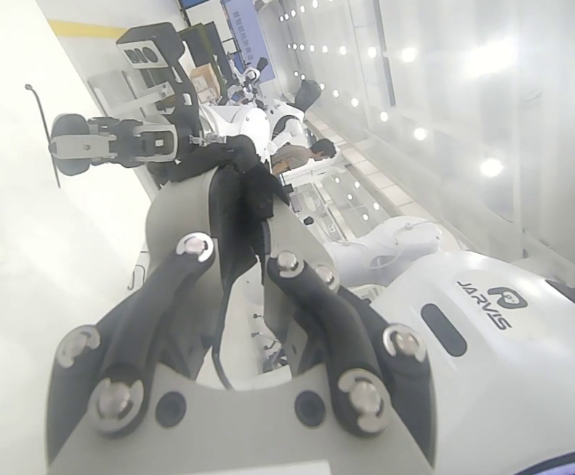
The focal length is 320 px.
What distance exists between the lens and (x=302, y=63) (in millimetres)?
6364

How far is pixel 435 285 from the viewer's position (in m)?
0.466

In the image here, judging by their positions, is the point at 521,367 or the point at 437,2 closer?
the point at 521,367

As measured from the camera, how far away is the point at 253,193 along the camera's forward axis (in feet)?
0.388

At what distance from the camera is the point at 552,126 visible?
406.6cm

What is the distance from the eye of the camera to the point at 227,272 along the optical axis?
11.5cm

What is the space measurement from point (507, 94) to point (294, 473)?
5.439 meters

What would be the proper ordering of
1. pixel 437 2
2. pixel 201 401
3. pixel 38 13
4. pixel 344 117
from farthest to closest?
pixel 344 117, pixel 437 2, pixel 38 13, pixel 201 401

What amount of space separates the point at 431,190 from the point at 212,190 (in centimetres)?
660.7

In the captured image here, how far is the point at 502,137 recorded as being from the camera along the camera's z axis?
4.663 metres

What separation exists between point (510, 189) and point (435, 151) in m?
1.298

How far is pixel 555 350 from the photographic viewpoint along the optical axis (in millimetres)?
380

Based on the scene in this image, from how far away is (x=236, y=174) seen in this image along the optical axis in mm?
122

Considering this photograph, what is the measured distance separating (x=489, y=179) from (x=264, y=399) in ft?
19.658

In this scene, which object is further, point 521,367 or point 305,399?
point 521,367

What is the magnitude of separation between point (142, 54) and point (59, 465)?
1.118 feet

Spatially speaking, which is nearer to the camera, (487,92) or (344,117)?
(487,92)

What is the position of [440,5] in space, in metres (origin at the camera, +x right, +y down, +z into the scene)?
(2.192, -3.360, 4.408)

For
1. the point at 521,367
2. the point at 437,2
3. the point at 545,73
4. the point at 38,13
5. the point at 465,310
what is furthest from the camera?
the point at 437,2

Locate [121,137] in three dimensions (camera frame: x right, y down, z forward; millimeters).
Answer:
(-161, -96, 282)

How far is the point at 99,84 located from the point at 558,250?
569.8 centimetres

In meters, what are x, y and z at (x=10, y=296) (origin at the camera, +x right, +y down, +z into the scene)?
(-0.342, 0.070, 0.379)

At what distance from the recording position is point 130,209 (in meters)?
0.724
